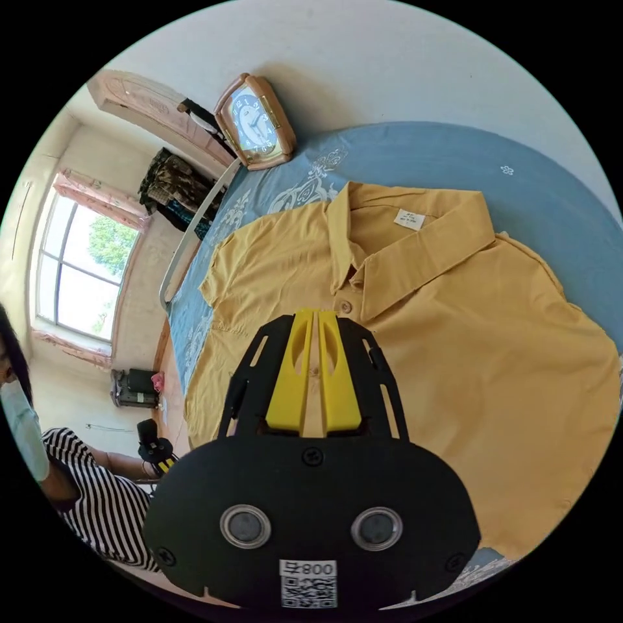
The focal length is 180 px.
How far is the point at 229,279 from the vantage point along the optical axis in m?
0.453

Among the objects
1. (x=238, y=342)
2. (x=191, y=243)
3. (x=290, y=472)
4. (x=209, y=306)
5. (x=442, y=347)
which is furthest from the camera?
(x=191, y=243)

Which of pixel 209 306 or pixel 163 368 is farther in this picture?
pixel 163 368

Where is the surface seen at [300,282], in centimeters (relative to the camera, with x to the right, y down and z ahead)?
(-2.2, -5.4, 30.2)

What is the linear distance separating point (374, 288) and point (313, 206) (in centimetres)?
22.9

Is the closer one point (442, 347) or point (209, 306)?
point (442, 347)

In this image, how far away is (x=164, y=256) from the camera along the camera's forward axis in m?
2.172

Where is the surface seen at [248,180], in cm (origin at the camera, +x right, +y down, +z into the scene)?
(-28.8, -59.3, 64.5)

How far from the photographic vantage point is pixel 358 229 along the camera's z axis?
0.250m

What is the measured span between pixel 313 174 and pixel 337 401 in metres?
0.500

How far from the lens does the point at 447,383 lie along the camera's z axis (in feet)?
0.490

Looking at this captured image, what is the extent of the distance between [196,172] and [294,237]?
6.835ft

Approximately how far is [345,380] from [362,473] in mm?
38

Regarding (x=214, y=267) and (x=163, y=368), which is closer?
(x=214, y=267)

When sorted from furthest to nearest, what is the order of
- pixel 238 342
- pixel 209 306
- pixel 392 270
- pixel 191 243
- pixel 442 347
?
pixel 191 243 > pixel 209 306 > pixel 238 342 > pixel 392 270 > pixel 442 347

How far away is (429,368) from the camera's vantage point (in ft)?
0.541

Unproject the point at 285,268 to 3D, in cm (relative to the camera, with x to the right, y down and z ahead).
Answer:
(-5.4, -8.8, 33.2)

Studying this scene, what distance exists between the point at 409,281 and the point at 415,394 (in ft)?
0.412

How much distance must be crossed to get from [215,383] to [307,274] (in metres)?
0.338

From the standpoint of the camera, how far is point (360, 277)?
215mm

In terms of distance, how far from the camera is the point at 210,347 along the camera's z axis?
0.427 metres

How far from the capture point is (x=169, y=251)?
2191 millimetres

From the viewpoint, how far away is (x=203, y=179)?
1.423 m
